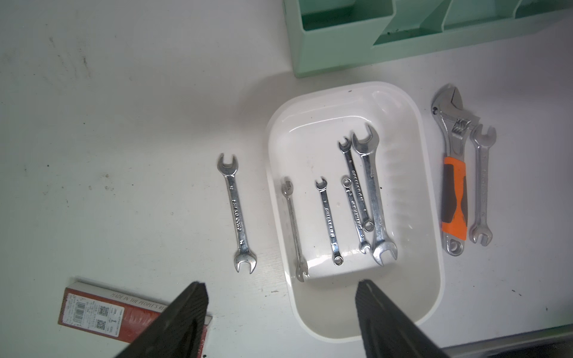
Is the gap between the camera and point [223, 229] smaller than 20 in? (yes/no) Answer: Yes.
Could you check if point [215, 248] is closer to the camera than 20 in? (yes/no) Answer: Yes.
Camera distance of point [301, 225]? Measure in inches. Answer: 10.6 in.
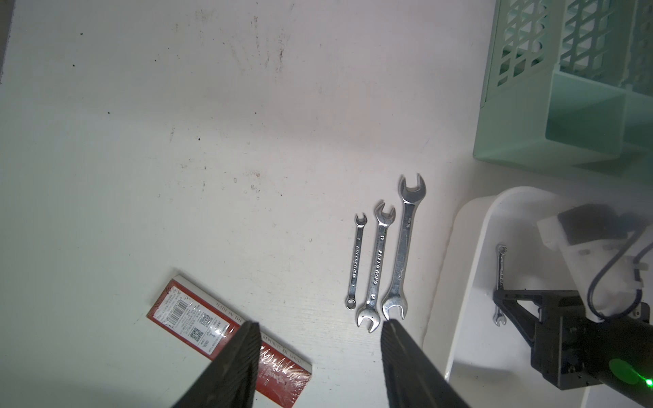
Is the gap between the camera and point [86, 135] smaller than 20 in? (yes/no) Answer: Yes.
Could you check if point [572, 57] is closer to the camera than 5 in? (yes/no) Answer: No.
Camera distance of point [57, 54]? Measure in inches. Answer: 10.2 in.
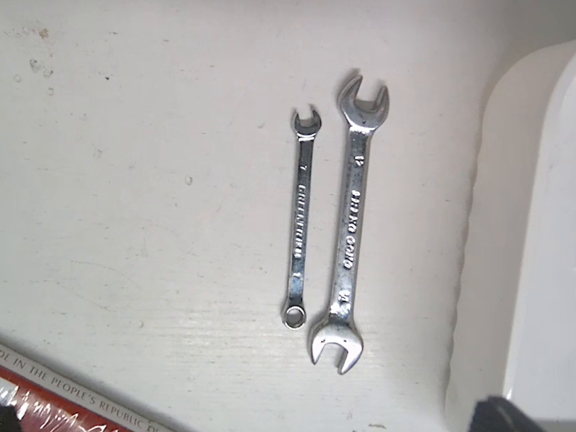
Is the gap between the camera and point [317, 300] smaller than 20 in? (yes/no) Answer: Yes.
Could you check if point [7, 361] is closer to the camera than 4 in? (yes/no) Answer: No.
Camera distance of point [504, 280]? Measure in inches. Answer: 9.0 in.
